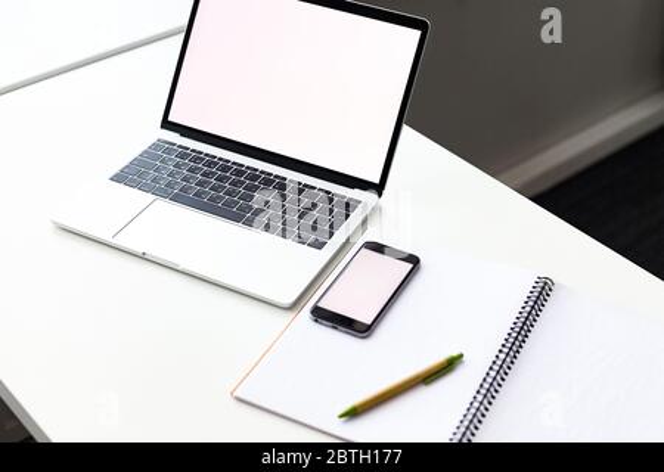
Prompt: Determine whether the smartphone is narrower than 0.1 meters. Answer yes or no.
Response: Yes

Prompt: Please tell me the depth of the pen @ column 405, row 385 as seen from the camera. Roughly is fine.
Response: 1.2 meters

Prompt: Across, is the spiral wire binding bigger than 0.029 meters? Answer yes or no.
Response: No

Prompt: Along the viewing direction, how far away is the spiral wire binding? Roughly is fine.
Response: 1.2 meters

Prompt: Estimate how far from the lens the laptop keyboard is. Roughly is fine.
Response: 1.4 meters

